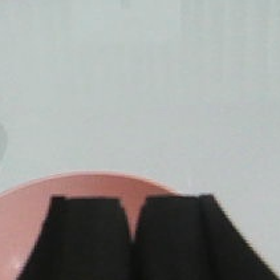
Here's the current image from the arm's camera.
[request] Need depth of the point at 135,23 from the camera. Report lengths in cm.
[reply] 75.0 cm
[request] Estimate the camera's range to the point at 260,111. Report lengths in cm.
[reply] 53.3 cm
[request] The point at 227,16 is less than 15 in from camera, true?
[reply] no
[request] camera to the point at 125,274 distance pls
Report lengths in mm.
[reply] 90 mm
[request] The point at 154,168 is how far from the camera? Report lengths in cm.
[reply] 47.0 cm
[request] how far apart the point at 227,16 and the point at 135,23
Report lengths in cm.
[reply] 10.8 cm
